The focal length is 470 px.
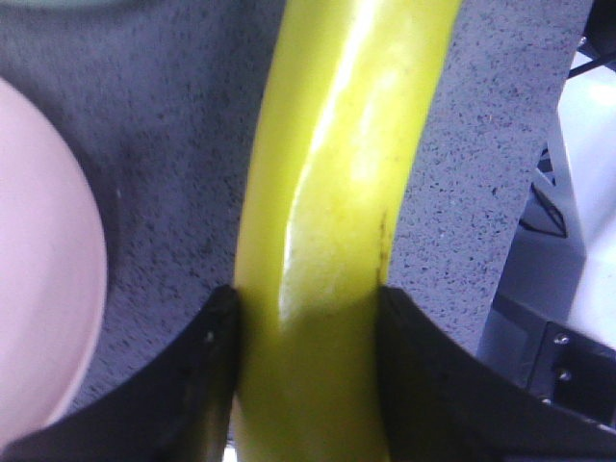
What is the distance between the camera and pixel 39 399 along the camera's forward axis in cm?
20.6

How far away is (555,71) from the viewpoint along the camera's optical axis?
11.38 inches

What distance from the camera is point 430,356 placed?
0.081 meters

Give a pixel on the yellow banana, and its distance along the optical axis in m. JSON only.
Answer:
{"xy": [336, 174], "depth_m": 0.106}

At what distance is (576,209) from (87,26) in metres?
0.462

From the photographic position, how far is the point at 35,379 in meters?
0.211

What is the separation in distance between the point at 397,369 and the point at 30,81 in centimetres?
22.6

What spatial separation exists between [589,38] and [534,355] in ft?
0.889

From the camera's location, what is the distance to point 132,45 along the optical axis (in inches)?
9.51

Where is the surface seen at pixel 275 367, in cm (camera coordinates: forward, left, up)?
(10.2, 0.7, -3.3)

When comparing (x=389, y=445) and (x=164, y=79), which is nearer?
(x=389, y=445)

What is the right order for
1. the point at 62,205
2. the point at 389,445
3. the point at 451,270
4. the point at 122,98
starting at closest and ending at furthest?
the point at 389,445 → the point at 62,205 → the point at 122,98 → the point at 451,270

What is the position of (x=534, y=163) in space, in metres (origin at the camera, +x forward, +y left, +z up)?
(0.282, -0.133, 0.029)

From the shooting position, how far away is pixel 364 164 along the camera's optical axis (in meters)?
0.107

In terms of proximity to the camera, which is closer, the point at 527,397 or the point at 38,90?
the point at 527,397

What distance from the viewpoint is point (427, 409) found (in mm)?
74

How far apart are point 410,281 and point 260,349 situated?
0.170 m

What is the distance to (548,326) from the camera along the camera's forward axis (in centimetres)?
39.2
